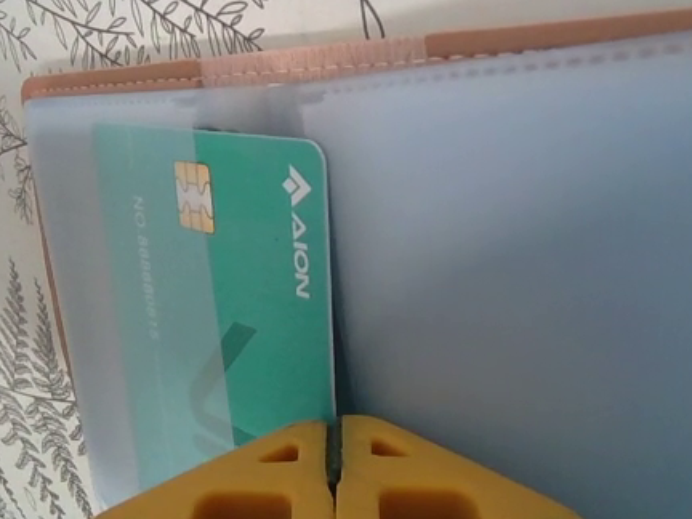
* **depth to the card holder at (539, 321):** 0.079 meters.
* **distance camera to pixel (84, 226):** 0.132 meters.
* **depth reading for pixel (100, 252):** 0.130 meters.
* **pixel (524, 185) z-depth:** 0.075 meters.
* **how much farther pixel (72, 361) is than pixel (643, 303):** 0.087 meters.
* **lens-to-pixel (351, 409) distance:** 0.103 meters.
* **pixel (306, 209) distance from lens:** 0.091 meters.
